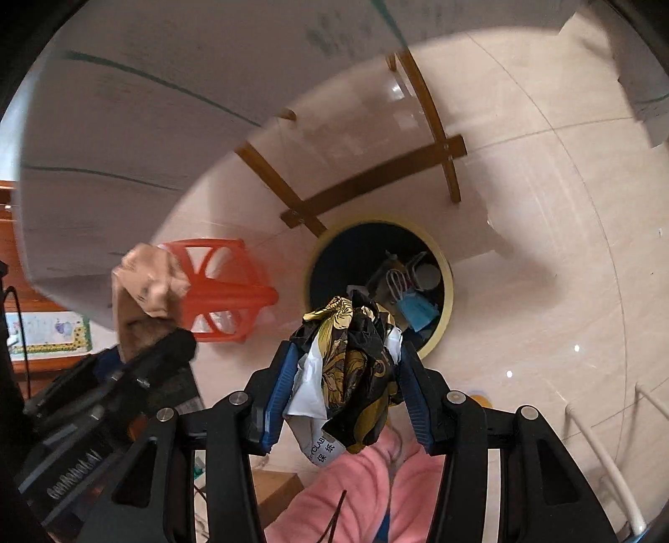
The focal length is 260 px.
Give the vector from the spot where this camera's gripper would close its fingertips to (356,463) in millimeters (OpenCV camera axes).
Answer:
(25, 329, 298)

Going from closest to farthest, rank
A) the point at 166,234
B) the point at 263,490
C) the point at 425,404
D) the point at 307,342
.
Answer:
the point at 425,404 → the point at 307,342 → the point at 263,490 → the point at 166,234

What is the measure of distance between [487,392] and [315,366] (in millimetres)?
606

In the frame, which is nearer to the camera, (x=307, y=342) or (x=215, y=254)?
(x=307, y=342)

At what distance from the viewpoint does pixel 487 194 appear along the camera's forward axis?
536 millimetres

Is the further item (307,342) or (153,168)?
(153,168)

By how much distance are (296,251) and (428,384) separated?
2.400 feet

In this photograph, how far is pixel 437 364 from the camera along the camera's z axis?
58.6 centimetres

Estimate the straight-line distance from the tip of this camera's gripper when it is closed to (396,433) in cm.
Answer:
56.4

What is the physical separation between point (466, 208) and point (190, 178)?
1.922 feet

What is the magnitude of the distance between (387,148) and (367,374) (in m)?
0.725

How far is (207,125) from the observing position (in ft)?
0.422

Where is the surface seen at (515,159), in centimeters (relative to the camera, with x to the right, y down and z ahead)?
(43.6, -31.4, 49.4)

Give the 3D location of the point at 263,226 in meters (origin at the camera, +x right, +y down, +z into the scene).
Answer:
(-0.280, -0.194, 0.846)

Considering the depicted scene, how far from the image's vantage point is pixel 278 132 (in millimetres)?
848

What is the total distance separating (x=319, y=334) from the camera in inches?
4.35

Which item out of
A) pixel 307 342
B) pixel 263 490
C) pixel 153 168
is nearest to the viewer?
pixel 307 342

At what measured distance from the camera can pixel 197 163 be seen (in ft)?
0.529

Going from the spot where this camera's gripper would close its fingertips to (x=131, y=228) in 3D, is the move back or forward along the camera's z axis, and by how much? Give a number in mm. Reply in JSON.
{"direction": "forward", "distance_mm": 64}

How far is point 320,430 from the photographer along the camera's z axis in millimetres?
93

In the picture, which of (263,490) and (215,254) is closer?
(263,490)

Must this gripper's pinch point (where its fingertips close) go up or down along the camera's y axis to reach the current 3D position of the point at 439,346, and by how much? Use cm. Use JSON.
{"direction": "down", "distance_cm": 11.9}

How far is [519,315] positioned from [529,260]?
13.3cm

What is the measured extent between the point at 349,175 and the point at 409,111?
28.4cm

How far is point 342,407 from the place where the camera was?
9.6 cm

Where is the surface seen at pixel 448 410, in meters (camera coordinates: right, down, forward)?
(0.033, 0.040, 0.069)

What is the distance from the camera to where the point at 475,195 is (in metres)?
0.551
